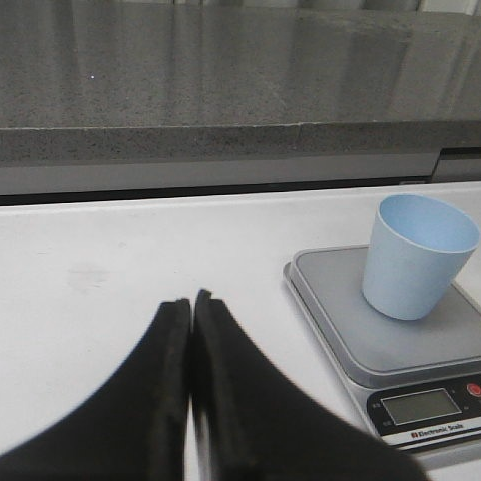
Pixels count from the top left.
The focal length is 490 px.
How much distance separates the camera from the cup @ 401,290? ~385 millimeters
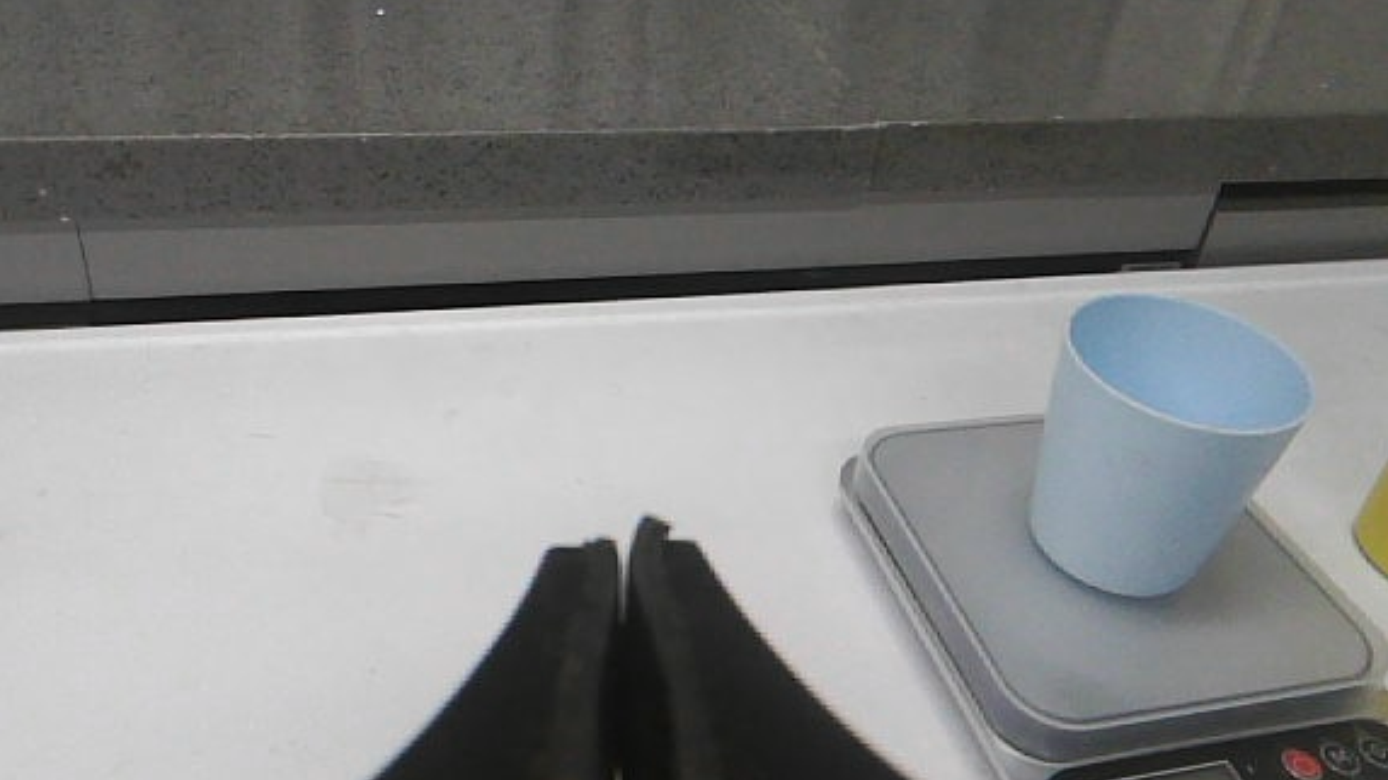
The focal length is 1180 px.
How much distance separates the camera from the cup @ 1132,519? ~383 millimeters
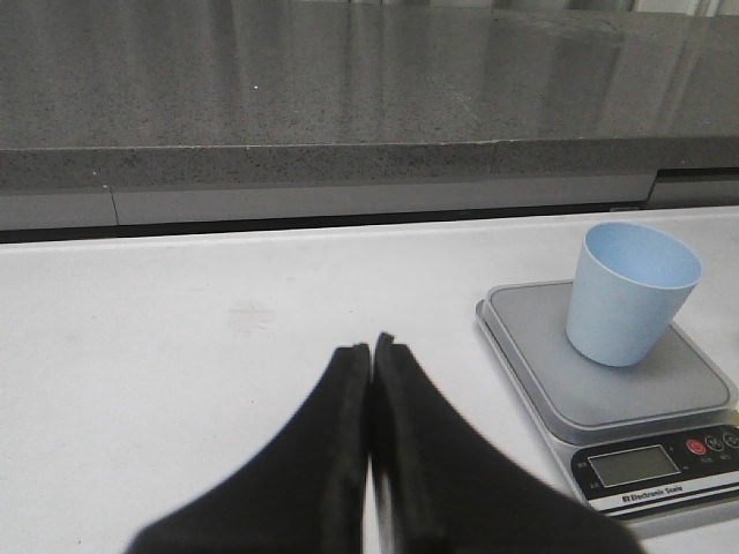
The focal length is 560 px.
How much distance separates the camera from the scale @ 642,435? ~380 millimeters
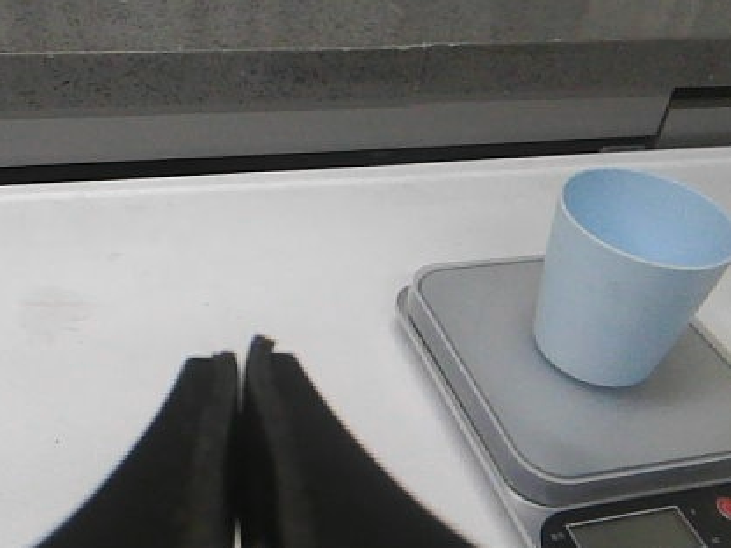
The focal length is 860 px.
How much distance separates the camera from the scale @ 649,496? ~380 millimeters
